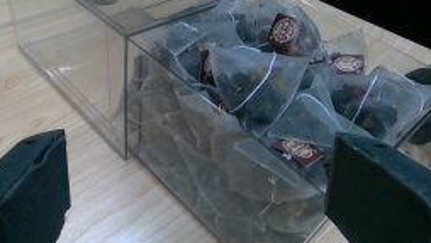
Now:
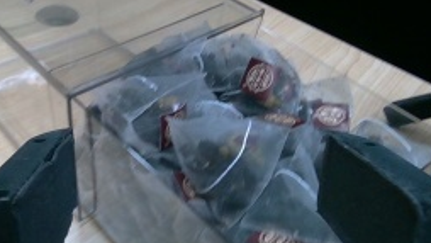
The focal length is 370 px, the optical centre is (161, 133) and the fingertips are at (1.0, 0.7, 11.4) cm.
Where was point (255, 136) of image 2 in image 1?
[280, 67]
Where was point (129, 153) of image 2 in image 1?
[175, 81]
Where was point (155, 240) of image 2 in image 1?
[194, 161]
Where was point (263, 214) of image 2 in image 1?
[286, 128]
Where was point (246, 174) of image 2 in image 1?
[272, 97]
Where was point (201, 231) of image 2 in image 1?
[234, 139]
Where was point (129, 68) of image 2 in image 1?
[174, 18]
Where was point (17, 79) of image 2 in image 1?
[70, 48]
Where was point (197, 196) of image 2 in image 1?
[230, 113]
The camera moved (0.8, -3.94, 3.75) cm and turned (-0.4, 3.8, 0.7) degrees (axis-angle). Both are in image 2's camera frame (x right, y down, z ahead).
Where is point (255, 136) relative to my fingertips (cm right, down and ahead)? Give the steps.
Same point in image 1: (280, 67)
Lens distortion: small
With the camera's turn undone = (280, 67) rotated by (0.4, -3.8, -0.7) degrees = (253, 64)
Disparity in y = 64 - 136 = -72 px
Pixels from centre = 64 - 133 = -69 px
Depth = (focal length · move down - pixels from centre · move ahead) / disparity = (370 · (-3.94) - (-69) · 3.75) / (-72) = (-1457.8 - (-258.75)) / (-72) = -1199.05 / (-72) = 16.7 cm
Right of the camera = (x - centre x) · depth / focal length = (255 - 161) · 16.7 / 370 = 4.2 cm
Down from the camera = (y - centre y) · depth / focal length = (136 - 133) · 16.7 / 370 = 0.1 cm
From the fingertips = (right, down, depth) - fingertips = (4.2, 0.1, 16.7) - (1.0, 0.7, 11.4) = (3.2, -0.6, 5.3) cm
Between the fingers? no
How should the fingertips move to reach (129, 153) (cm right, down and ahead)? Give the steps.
Same point in image 1: (175, 81)
Lens distortion: small
With the camera's turn undone = (175, 81) rotated by (0.4, -3.8, -0.7) degrees = (150, 78)
Disparity in y = 78 - 153 = -75 px
Pixels from centre = 78 - 133 = -55 px
Depth = (focal length · move down - pixels from centre · move ahead) / disparity = (370 · (-3.94) - (-55) · 3.75) / (-75) = (-1457.8 - (-206.25)) / (-75) = -1251.55 / (-75) = 16.7 cm
Right of the camera = (x - centre x) · depth / focal length = (129 - 161) · 16.7 / 370 = -1.4 cm
Down from the camera = (y - centre y) · depth / focal length = (153 - 133) · 16.7 / 370 = 0.9 cm
From the fingertips = (right, down, depth) - fingertips = (-1.4, 0.9, 16.7) - (1.0, 0.7, 11.4) = (-2.4, 0.2, 5.3) cm
Between the fingers? no
